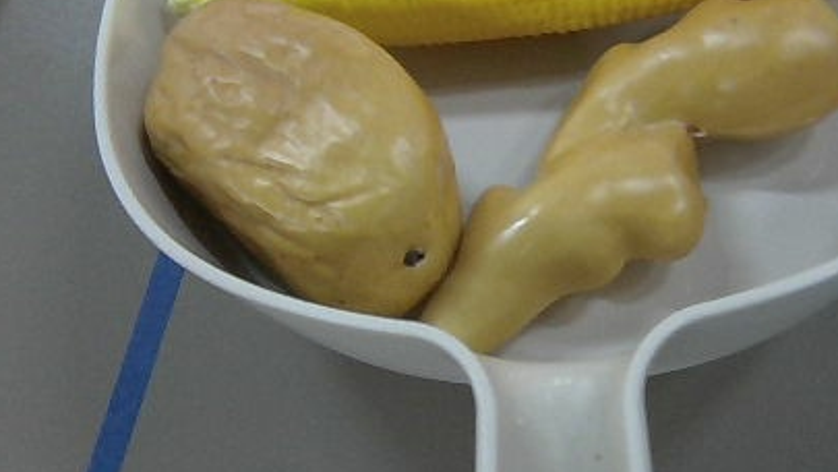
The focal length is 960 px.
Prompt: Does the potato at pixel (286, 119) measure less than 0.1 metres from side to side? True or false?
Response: true

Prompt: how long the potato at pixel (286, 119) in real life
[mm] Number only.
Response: 84

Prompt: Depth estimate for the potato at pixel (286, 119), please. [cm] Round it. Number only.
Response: 21

